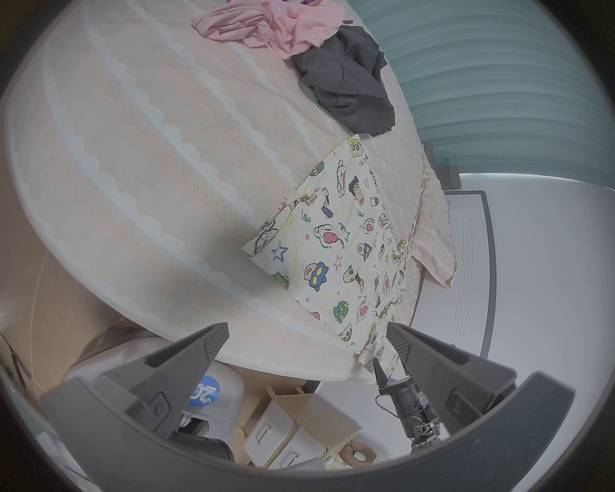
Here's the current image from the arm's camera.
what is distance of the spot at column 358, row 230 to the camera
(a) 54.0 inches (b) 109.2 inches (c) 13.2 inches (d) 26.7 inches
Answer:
c
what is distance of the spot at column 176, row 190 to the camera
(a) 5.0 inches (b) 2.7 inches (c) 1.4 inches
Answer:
a
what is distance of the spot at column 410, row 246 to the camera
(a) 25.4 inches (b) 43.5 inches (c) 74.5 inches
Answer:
a
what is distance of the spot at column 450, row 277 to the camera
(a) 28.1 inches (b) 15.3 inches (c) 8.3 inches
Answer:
a
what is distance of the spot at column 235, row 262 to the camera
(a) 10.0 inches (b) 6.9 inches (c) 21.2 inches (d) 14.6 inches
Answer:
b
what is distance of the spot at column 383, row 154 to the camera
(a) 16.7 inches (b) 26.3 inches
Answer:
a
